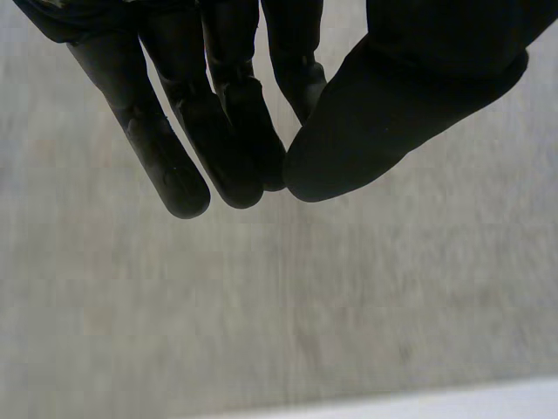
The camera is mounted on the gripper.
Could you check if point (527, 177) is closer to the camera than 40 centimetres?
No
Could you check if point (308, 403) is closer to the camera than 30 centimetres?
No
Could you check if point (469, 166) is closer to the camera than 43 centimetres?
No
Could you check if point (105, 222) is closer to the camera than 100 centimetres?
Yes
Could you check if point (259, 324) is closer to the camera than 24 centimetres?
No
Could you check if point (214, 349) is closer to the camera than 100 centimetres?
Yes
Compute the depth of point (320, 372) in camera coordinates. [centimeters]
57.7 centimetres
